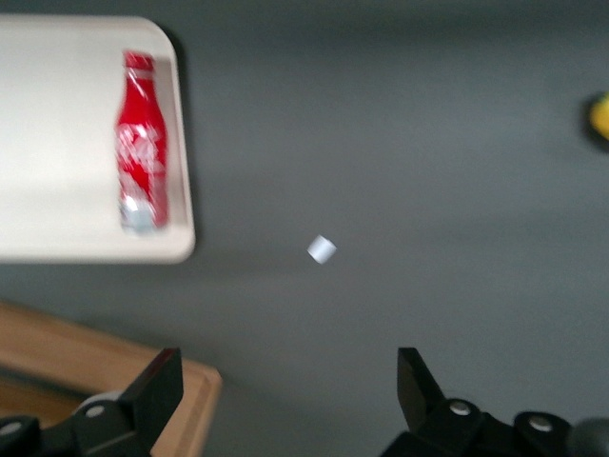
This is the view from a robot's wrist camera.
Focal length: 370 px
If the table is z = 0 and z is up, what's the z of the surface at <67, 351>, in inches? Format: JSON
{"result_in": 1.8}
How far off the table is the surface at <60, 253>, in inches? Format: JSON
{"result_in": 0.0}
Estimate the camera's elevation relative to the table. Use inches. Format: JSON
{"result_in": 16.9}
